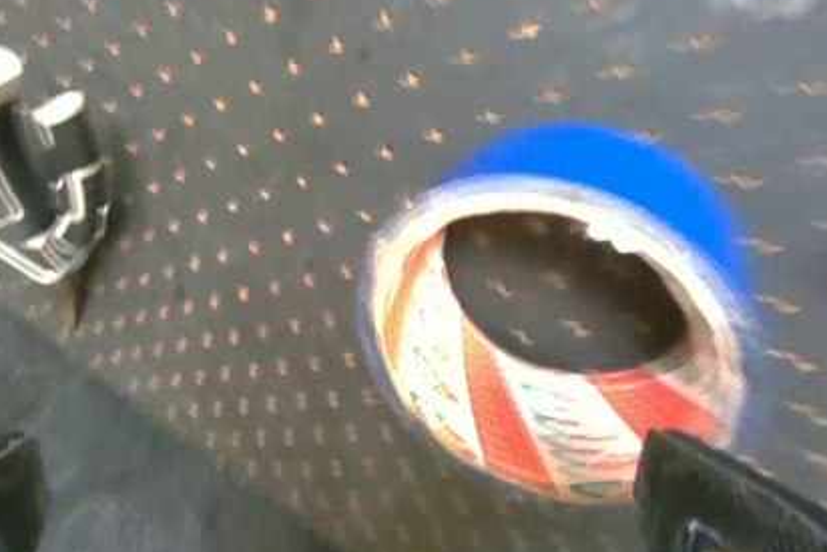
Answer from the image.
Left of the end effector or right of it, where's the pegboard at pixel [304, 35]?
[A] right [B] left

B

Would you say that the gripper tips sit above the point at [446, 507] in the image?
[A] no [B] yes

B

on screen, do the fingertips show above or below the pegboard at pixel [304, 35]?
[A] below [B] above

A

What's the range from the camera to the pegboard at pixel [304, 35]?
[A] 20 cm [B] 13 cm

A

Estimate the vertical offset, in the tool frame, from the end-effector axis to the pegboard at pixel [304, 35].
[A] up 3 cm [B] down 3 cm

A

